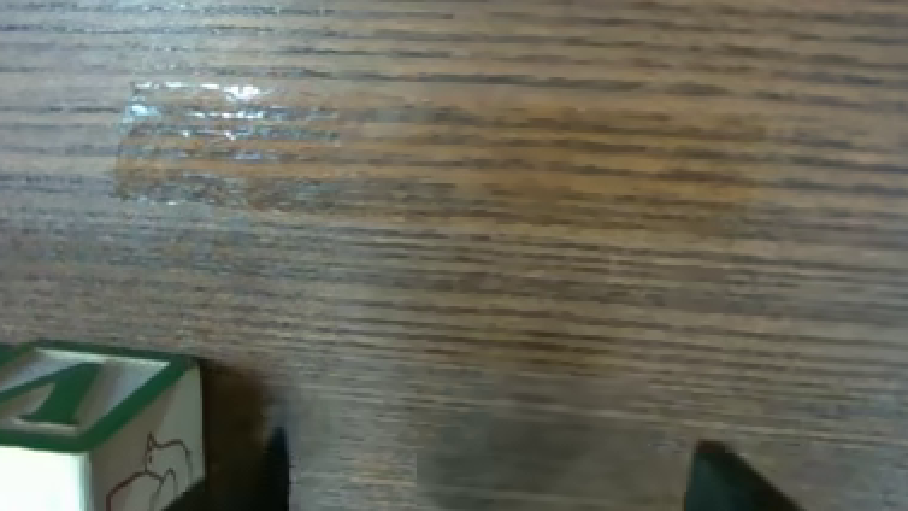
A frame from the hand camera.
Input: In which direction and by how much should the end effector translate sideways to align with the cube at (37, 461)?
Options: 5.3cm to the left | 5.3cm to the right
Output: 5.3cm to the left
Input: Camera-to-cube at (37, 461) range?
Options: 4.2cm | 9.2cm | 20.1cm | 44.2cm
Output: 9.2cm
